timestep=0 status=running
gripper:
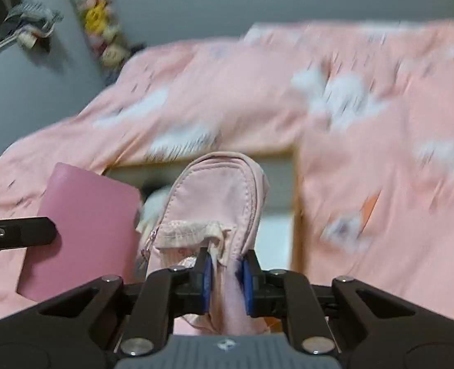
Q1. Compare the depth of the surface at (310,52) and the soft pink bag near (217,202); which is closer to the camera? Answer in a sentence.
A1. That would be the soft pink bag near (217,202).

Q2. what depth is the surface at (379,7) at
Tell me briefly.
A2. 1.520 m or so.

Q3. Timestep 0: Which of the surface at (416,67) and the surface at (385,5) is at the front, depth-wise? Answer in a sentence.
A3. The surface at (416,67) is nearer.

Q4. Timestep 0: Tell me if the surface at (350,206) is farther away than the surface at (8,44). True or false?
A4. False.

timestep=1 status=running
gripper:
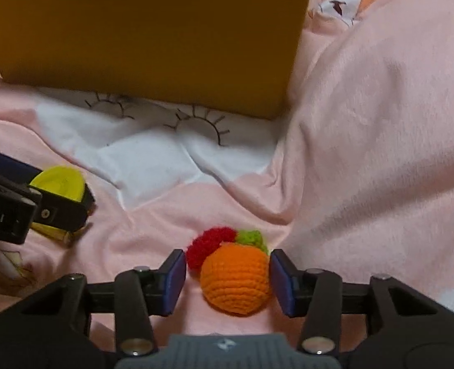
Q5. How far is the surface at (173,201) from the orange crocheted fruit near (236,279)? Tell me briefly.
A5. Somewhere around 0.092 m.

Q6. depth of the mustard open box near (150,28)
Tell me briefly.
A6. Approximately 0.192 m.

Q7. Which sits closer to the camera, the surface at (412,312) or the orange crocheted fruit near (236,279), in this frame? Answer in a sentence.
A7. The surface at (412,312) is closer to the camera.

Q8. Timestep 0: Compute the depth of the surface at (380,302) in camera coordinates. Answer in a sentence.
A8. It's about 0.073 m away.

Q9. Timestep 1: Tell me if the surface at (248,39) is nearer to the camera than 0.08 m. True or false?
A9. False.

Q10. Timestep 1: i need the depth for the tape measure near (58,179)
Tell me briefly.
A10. Somewhere near 0.190 m.

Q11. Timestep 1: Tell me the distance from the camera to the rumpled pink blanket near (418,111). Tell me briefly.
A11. 0.135 m from the camera.

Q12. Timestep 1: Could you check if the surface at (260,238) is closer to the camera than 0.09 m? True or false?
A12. False.

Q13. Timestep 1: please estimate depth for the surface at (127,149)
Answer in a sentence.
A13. It's about 0.235 m away.

